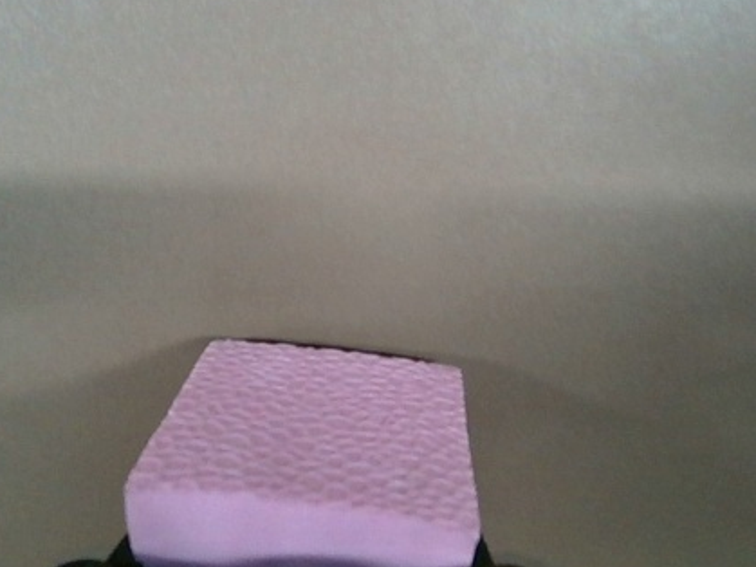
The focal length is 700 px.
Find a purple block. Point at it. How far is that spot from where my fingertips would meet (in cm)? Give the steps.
Where the fingertips would meet: pixel (313, 537), depth ≈ 16.4 cm
Purple block: pixel (305, 517), depth ≈ 11.0 cm
Ahead = object depth - fingertip depth = 11.0 - 16.4 = -5.4 cm
Right of the fingertips ≈ 0.2 cm
Down from the fingertips ≈ -2.4 cm
Straight-line distance = √(ahead² + right² + down²) = √((-5.4)² + 0.2² + (-2.4)²) = 5.9 cm
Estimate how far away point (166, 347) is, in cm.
17.6
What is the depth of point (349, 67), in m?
0.160
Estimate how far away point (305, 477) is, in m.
0.117
